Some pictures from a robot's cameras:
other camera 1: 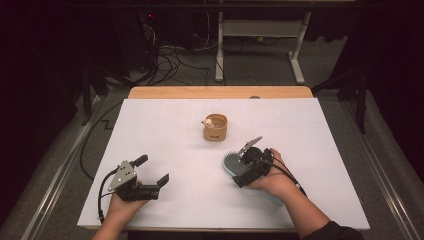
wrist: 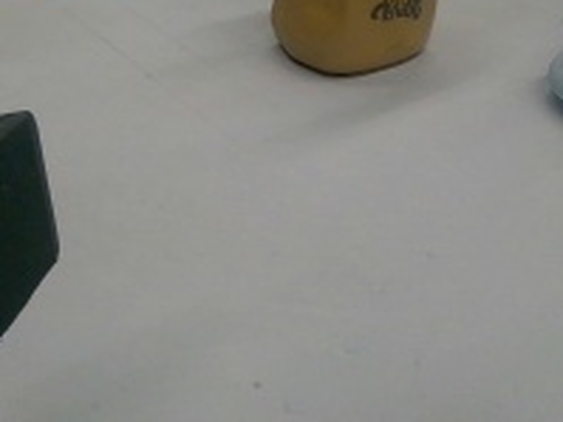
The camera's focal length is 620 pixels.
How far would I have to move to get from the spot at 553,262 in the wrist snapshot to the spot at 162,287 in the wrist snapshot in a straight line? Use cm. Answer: ~12.4 centimetres
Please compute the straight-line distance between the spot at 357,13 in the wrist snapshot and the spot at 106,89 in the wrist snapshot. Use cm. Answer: Best guess: 11.9 centimetres.
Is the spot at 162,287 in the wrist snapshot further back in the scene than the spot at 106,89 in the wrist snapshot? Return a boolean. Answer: false
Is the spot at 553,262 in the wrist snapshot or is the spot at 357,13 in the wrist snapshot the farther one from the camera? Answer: That would be the spot at 357,13 in the wrist snapshot.
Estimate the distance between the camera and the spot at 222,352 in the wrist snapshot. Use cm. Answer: The spot at 222,352 in the wrist snapshot sits about 16.9 centimetres away.
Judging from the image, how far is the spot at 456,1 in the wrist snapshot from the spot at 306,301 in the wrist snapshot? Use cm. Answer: I get 27.8 centimetres.
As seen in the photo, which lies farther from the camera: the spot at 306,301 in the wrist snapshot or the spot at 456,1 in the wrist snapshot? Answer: The spot at 456,1 in the wrist snapshot lies farther out.
